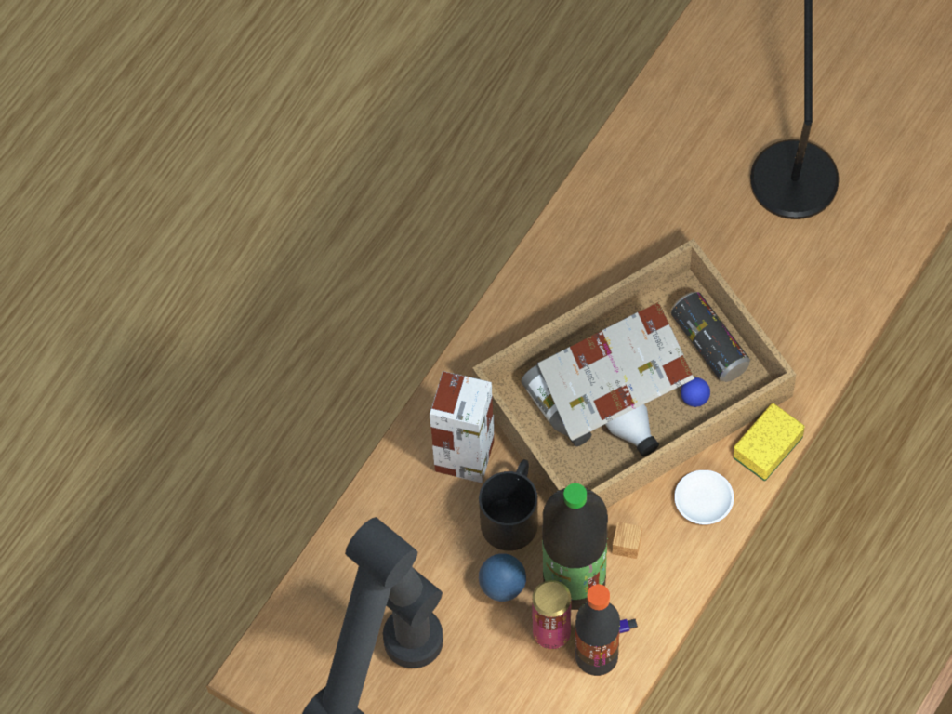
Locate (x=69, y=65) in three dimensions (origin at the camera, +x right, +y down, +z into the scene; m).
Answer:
(-0.729, -0.522, 5.681)

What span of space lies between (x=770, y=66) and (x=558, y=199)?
1.294 feet

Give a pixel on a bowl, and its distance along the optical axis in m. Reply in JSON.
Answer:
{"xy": [704, 496], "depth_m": 4.502}

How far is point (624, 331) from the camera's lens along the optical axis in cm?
450.9

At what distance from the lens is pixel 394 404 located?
5.38 meters

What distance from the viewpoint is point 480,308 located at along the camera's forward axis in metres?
4.64

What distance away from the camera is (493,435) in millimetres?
4524

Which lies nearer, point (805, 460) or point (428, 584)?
point (428, 584)

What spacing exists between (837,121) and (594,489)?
2.419ft

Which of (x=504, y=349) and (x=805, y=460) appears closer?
(x=504, y=349)

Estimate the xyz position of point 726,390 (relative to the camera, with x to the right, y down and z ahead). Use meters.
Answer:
(0.361, 0.049, 4.574)

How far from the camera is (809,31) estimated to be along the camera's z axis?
14.606 ft

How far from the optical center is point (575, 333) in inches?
181.50

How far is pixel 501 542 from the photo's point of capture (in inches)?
175.33

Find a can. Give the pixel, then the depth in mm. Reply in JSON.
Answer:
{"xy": [551, 614], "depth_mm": 4294}

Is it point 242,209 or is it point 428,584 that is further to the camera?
point 242,209

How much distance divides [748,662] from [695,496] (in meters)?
0.73

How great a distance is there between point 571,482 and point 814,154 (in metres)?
0.64

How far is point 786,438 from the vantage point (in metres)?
4.50
